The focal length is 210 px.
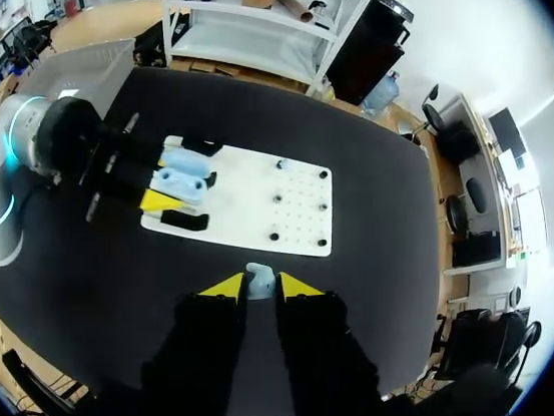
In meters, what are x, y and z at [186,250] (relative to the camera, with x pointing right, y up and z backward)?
(-0.127, -0.061, -0.277)

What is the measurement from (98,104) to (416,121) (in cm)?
270.0

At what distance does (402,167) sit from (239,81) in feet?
1.45

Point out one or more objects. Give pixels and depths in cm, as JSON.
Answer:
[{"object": "small pale blue earbud", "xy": [258, 278], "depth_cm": 10.5}]

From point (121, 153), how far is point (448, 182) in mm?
2802

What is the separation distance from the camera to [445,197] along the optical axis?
5.864 feet

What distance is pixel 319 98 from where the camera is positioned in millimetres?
1437

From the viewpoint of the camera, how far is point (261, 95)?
0.40 m

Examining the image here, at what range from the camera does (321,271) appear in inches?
12.96

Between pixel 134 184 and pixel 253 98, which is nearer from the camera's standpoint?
pixel 134 184

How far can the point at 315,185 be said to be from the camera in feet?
1.19

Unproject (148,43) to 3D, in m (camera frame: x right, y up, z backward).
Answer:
(-0.967, 1.251, -1.020)

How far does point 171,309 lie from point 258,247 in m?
0.16

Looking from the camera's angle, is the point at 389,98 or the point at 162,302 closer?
the point at 162,302

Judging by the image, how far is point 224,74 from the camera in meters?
1.31

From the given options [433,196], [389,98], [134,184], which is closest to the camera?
[134,184]

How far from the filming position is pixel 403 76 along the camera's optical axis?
1.47 m

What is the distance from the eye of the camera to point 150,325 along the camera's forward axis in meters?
0.23
